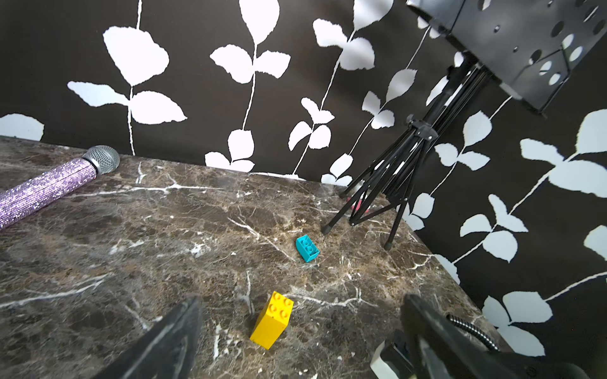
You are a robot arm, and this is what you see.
(1) Planning a pinch grasp: is the tall yellow lego brick at [272, 320] narrower than the 80 mm finger gap? True or false?
Solution: true
(2) Work out how far the glittery purple microphone at [49, 187] is from the camera's viewpoint. (Unit: mm)
Solution: Its depth is about 319 mm.
(3) From where this photo was taken, how far away is the tall yellow lego brick at [272, 320], in mm?
Solution: I'd say 272 mm.
(4) Tell me the distance from the viewpoint to the teal brick at [307, 249]. (Unit: mm)
Solution: 459 mm.
